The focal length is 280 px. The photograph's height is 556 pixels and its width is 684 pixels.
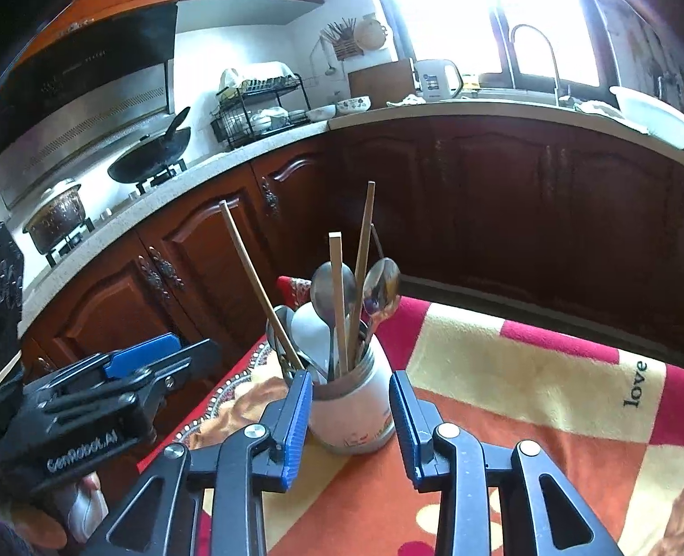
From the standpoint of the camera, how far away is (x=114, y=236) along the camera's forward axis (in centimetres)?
48.2

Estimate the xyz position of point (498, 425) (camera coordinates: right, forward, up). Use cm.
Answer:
(16.7, 22.6, -15.2)

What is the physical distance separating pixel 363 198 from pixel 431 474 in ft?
3.640

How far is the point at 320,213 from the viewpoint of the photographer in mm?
1066

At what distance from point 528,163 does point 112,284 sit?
1.178 metres

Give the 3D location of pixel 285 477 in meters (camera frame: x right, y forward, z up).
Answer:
(-0.016, 0.061, -0.055)

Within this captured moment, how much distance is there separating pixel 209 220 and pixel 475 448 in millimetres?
797

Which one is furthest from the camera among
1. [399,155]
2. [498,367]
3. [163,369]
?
[399,155]

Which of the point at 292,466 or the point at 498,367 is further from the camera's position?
the point at 498,367

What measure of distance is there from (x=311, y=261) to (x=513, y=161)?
2.649 feet

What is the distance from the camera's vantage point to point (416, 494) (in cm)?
19.6

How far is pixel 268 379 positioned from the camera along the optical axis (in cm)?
37.1

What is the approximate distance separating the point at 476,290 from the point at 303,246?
2.322 feet

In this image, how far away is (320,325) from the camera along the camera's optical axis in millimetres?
231

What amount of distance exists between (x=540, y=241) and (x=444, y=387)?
2.470 ft

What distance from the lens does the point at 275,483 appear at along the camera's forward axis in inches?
2.37

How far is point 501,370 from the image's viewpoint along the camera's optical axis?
25.4 centimetres

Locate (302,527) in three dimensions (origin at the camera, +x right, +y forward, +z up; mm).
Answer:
(-41, 188, -245)

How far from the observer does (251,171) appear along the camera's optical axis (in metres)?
0.780

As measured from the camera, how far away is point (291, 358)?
21.2 cm

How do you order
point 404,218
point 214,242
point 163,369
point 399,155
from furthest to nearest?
point 404,218 > point 399,155 > point 214,242 > point 163,369

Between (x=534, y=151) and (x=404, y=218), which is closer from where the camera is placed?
(x=534, y=151)
